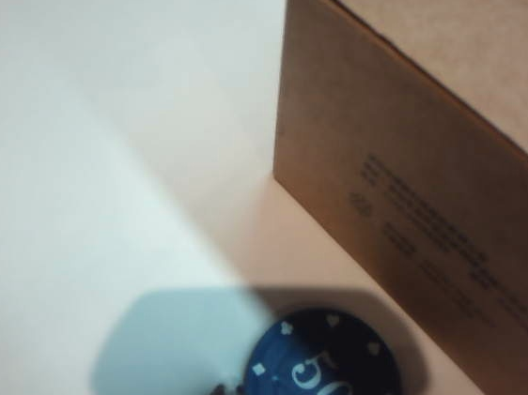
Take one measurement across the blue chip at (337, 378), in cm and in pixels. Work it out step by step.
Actual size ~ 3.8 cm
Edges: (245, 378), (398, 378)
Size in pixels = 398 - 245 = 153 px
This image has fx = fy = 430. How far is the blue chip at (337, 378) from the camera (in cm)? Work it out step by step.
Depth = focal length * actual size / size in pixels = 430 * 3.8 / 153 = 10.7 cm
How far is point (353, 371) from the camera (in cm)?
10.5
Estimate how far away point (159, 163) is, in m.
0.129
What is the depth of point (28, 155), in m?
0.129
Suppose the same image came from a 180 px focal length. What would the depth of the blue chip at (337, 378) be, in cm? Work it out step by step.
Depth = focal length * actual size / size in pixels = 180 * 3.8 / 153 = 4.5 cm
